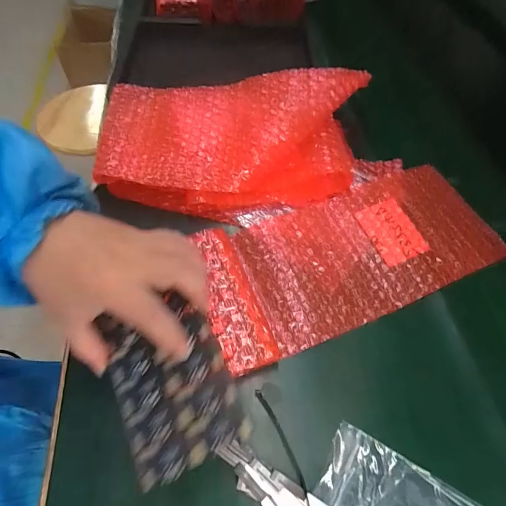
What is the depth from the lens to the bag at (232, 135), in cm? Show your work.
Edges: (93, 171), (349, 148)
Real span across the view ≈ 28.8 cm
Span in the image = sqrt((349 - 93)^2 + (171 - 148)^2) = 257 px
Focal length ≈ 340 px
Depth = focal length * real span / span in the image = 340 * 28.8 / 257 = 38.1 cm
